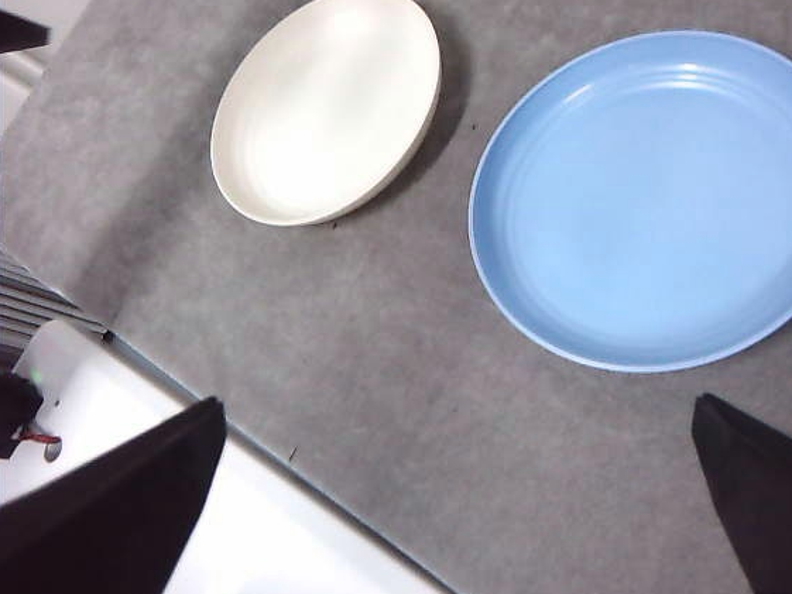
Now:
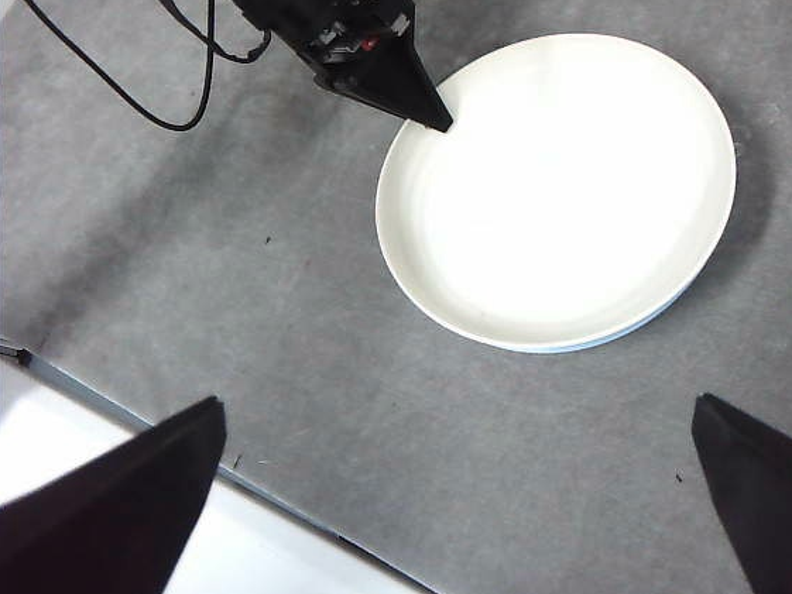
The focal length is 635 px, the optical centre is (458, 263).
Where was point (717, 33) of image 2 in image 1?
out of view
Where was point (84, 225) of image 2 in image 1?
[158, 200]
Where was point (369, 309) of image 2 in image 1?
[434, 305]
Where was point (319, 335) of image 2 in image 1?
[382, 329]
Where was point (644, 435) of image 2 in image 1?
hidden
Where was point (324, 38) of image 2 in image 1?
moved
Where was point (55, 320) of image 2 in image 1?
[128, 295]
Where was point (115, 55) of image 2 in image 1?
[195, 29]
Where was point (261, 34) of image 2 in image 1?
hidden
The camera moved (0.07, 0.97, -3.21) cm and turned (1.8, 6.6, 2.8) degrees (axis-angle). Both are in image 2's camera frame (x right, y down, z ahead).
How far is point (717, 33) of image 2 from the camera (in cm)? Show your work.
Same point in image 1: out of view, so can't triangulate
Depth ≈ 41.1 cm
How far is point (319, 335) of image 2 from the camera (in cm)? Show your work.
Same point in image 1: (382, 329)
Lens distortion: small
Corrected for the turn = (382, 329) rotated by (-1.8, -6.6, -2.8) degrees = (310, 356)
Disparity in y = 356 − 335 = 21 px
Pixels from centre = 356 − 263 = 93 px
Depth = (focal length × move down − pixels from centre × move ahead) ÷ disparity = (635 × 0.97 − 93 × (-3.21)) ÷ 21 = (615.95 − (-298.53)) ÷ 21 = 914.48 ÷ 21 = 43.5 cm
